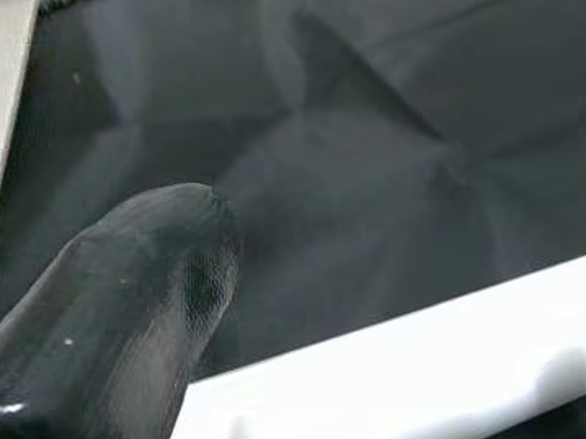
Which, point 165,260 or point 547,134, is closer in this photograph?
point 165,260

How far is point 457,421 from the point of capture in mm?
156

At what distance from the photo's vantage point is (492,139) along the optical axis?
1.042ft

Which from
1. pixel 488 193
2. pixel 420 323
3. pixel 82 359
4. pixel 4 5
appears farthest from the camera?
pixel 4 5

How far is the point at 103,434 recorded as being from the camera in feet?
0.213

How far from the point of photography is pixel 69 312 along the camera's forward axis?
2.62 inches

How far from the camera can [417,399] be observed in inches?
6.14

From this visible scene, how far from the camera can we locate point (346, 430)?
0.154 meters

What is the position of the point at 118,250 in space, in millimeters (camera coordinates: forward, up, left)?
(74, -3, 19)

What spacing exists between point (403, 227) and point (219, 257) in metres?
0.180

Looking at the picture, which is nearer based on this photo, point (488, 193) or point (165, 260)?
point (165, 260)

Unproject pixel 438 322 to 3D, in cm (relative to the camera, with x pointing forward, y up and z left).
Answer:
(17.1, -2.7, -3.8)

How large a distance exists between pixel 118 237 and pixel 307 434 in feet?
0.304

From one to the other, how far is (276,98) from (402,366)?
0.243 meters

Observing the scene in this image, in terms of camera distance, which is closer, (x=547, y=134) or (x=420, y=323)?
(x=420, y=323)

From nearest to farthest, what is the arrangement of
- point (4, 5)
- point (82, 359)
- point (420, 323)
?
point (82, 359) → point (420, 323) → point (4, 5)

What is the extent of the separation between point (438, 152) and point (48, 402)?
0.271 metres

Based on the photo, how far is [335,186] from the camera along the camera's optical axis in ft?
0.981

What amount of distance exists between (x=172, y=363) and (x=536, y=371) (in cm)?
11.2

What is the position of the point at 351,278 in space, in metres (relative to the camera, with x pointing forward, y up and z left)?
(0.245, -0.021, -0.022)

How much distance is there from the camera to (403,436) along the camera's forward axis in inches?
6.04

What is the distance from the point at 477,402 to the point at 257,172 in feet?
0.606

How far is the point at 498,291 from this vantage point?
0.176m
